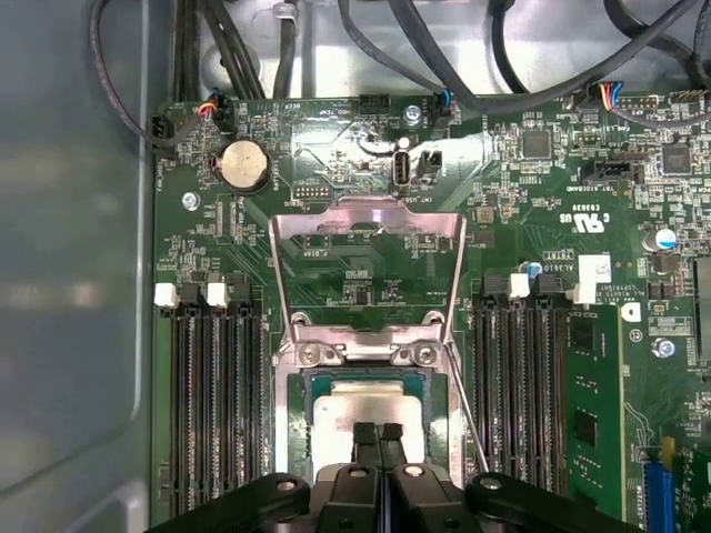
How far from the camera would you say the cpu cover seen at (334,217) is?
179 millimetres.
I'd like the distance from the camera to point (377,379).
172 millimetres.
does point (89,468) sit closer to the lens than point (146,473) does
Yes.
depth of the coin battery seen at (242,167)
181 millimetres.
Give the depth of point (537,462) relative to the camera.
175 millimetres.
